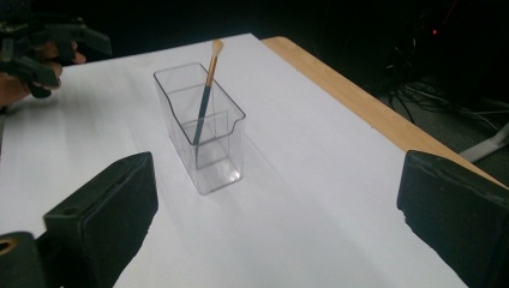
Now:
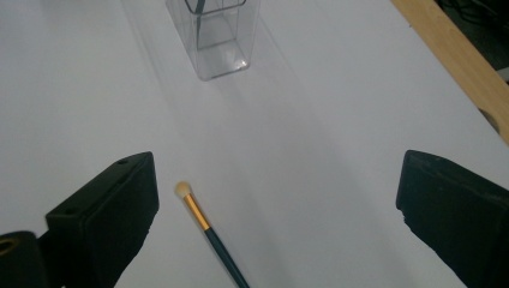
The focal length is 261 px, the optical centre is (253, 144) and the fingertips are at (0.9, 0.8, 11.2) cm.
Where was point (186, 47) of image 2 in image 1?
[187, 168]
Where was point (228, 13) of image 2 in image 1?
[221, 139]
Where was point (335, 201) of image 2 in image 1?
out of view
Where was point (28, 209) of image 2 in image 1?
out of view
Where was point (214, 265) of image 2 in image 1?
out of view
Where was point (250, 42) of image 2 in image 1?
[240, 157]
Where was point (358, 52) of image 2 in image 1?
[333, 153]
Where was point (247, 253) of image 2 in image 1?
out of view
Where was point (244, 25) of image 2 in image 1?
[234, 145]
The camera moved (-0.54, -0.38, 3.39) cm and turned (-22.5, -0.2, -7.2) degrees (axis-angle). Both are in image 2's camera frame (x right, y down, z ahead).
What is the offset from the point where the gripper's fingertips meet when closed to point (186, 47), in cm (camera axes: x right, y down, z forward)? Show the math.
In image 1: (187, 168)
Lens distortion: small
Corrected for the turn = (187, 168) rotated by (22.5, 0.2, 7.2) degrees = (189, 54)
Parallax in y = 54 - 47 = 7 px, too small to triangulate
Depth by eye ≈ 28.0 cm
Right of the camera = (x - centre x) · depth / focal length = (186 - 253) · 28.0 / 261 = -7.2 cm
Down from the camera = (y - centre y) · depth / focal length = (47 - 144) · 28.0 / 261 = -10.4 cm
From the fingertips = (right, down, depth) - fingertips = (-7.2, -10.4, 28.0) - (0.9, 0.8, 11.2) = (-8.1, -11.2, 16.8) cm
Is that point where the fingertips would close? no
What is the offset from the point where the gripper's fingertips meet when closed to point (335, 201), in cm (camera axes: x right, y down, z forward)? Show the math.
In image 1: out of view, so can't triangulate
Depth by eye ≈ 24.9 cm
Right of the camera = (x - centre x) · depth / focal length = (335 - 253) · 24.9 / 261 = 7.8 cm
Down from the camera = (y - centre y) · depth / focal length = (201 - 144) · 24.9 / 261 = 5.4 cm
From the fingertips = (right, down, depth) - fingertips = (7.8, 5.4, 24.9) - (0.9, 0.8, 11.2) = (6.9, 4.6, 13.7) cm
Is that point where the fingertips would close? no
